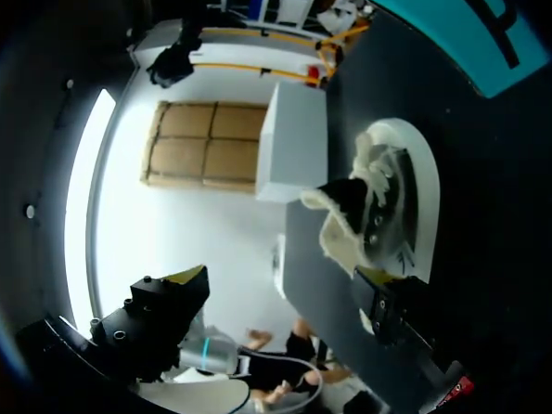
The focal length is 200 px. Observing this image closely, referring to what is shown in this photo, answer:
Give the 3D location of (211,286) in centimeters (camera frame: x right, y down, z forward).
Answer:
(-54.0, 66.9, 150.6)

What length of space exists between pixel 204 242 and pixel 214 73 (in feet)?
5.66

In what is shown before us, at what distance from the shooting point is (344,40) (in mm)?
1555

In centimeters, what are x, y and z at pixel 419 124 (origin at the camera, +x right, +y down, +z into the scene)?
(18.0, -10.2, 18.2)

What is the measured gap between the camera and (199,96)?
1646 millimetres

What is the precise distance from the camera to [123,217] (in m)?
1.41

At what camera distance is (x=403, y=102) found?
0.21 metres

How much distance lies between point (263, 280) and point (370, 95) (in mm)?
1572

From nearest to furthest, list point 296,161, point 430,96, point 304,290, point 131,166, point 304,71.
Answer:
1. point 430,96
2. point 296,161
3. point 304,290
4. point 131,166
5. point 304,71

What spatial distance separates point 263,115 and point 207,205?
90.6 cm

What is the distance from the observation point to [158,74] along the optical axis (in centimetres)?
105.1

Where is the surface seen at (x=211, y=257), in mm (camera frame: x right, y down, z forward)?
(-536, 418, 1532)

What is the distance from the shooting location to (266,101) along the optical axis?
5.720 feet

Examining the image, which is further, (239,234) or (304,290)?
(239,234)

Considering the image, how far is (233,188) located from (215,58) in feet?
5.03

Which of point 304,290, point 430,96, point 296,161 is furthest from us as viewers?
point 304,290

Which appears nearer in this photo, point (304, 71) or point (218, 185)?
point (218, 185)

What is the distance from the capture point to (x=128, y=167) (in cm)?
146.5

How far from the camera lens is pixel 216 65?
3.784 ft

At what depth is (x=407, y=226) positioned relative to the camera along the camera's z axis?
6.16 inches

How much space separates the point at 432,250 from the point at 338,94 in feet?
1.36

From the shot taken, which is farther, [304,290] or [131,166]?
[131,166]

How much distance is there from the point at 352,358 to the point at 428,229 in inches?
10.79
